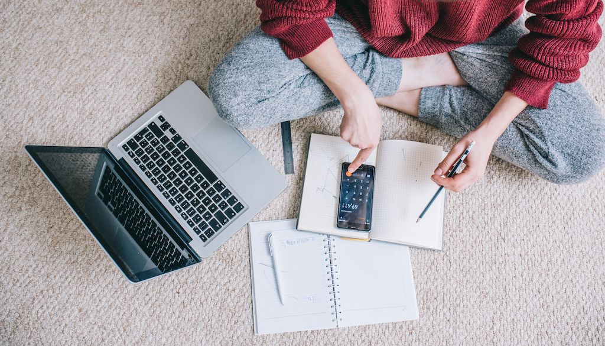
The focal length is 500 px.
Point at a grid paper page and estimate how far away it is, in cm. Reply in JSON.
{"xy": [295, 287], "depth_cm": 107.8}
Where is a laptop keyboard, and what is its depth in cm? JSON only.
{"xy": [182, 178], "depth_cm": 106.1}
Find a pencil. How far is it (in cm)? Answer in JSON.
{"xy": [449, 175], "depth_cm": 99.6}
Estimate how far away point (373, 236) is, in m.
1.057
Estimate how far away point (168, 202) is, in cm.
105.1
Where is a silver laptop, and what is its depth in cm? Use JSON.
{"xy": [163, 184], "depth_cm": 105.9}
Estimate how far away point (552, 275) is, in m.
1.106
